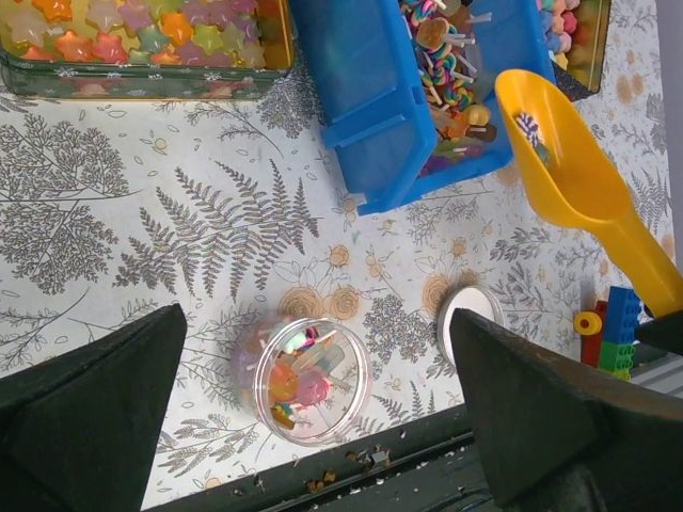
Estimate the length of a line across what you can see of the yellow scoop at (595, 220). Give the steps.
True span: about 19.3 cm
Edge pixels: (498, 75), (660, 316)
Span in pixels = sqrt((660 - 498)^2 + (316 - 75)^2) = 290 px
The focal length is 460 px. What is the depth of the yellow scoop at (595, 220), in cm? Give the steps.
Distance from the camera = focal length * true span / span in pixels = 460 * 19.3 / 290 = 30.6 cm
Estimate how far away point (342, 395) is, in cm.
34.9
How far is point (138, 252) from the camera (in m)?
0.302
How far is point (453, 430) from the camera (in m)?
0.466
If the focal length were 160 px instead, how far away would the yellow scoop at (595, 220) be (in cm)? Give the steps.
Distance from the camera = focal length * true span / span in pixels = 160 * 19.3 / 290 = 10.6 cm
